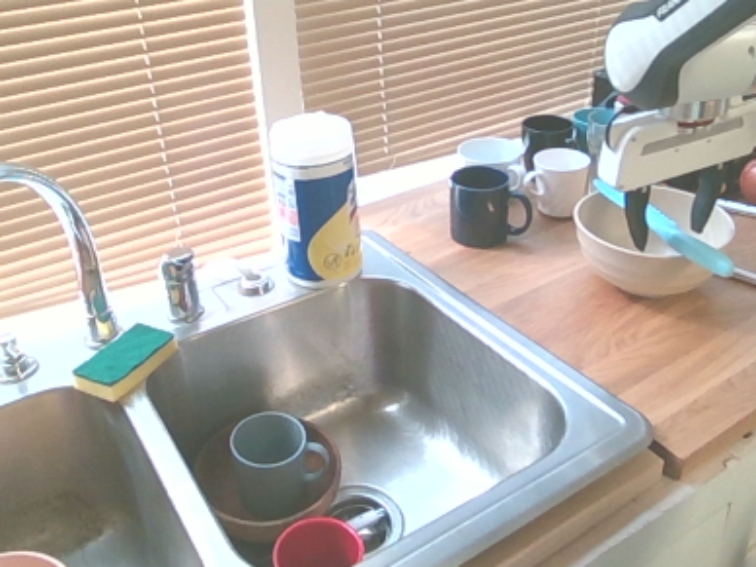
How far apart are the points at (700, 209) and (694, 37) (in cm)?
37.3
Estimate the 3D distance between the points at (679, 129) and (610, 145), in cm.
7.5
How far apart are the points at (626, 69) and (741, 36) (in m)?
0.099
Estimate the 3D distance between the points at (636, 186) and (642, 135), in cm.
6.1
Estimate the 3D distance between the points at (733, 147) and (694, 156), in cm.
5.4
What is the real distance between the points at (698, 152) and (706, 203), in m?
0.083
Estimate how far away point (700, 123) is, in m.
0.822
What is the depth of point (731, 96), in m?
0.703
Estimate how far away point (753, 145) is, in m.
0.879
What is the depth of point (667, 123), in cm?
82.0
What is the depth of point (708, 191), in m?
0.897
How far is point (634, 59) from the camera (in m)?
0.676
